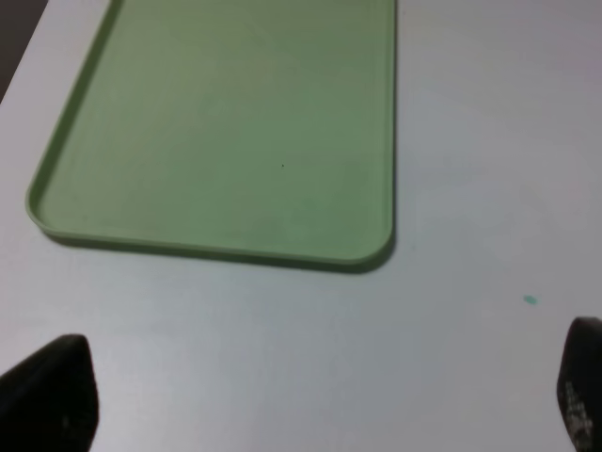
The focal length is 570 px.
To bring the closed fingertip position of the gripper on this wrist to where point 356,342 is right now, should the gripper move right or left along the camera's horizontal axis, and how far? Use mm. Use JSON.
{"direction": "right", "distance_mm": 29}

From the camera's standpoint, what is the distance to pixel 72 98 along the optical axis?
1.522ft

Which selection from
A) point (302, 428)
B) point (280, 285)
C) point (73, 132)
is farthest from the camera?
point (73, 132)

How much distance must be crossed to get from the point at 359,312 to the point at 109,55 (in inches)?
12.36

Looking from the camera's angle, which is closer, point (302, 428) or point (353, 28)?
point (302, 428)

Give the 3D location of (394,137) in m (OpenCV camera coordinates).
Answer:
(0.072, -0.075, 0.462)

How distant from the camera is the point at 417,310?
1.255 feet

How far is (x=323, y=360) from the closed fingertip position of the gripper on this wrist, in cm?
24.4

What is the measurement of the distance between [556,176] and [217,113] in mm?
272

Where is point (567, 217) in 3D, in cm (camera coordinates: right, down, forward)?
(19.4, -1.0, 42.7)

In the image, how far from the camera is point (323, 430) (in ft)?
1.115

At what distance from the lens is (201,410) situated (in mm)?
344

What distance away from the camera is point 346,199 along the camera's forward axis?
0.425 m

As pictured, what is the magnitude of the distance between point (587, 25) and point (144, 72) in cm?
41.2

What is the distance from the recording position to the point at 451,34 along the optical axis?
0.532 m

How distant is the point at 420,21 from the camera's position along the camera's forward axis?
21.28 inches

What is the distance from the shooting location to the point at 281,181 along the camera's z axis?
432mm

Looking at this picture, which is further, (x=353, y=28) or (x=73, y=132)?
(x=353, y=28)

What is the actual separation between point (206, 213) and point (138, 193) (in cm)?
5.4

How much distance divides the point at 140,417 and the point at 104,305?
7.9 cm

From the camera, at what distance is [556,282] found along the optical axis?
1.305 feet

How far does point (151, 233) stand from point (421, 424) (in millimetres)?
220

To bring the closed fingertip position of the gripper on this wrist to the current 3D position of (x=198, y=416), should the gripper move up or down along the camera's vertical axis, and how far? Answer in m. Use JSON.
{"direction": "down", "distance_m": 0.081}

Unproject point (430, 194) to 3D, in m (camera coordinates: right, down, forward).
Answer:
(0.095, -0.027, 0.434)

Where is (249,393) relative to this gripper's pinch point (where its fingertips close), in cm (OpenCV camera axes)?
(-3.7, 7.0, 22.6)

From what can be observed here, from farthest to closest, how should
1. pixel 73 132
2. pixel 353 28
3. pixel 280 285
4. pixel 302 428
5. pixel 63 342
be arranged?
pixel 353 28, pixel 73 132, pixel 280 285, pixel 302 428, pixel 63 342

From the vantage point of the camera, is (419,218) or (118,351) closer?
(118,351)
